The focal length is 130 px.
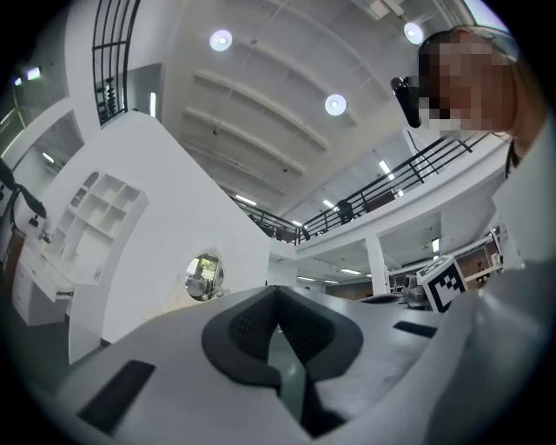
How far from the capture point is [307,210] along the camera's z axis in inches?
261.61

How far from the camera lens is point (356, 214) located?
10.612 feet

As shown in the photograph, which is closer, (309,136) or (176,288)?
(176,288)

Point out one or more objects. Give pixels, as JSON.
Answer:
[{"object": "oval mirror", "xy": [204, 275]}]

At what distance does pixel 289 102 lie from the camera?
3451 mm

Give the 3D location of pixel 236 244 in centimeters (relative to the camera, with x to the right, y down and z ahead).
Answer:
(-55.2, 30.4, 176.0)

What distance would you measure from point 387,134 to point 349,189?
3196 millimetres

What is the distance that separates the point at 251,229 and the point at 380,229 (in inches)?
92.38

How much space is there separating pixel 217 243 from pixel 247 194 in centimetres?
537.1

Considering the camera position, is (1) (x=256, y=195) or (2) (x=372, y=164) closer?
(2) (x=372, y=164)

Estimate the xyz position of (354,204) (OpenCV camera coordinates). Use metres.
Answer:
(2.151, -0.498, 3.286)

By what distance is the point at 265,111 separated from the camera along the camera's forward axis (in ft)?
12.28

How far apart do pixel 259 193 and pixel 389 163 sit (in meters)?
6.06

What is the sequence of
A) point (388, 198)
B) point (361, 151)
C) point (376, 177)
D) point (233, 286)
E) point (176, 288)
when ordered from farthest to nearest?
point (376, 177), point (361, 151), point (388, 198), point (233, 286), point (176, 288)

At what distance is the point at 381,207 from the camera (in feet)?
6.95

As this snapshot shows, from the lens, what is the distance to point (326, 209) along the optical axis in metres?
6.50

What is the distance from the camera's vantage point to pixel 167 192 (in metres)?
1.47

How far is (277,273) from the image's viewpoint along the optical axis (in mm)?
4578
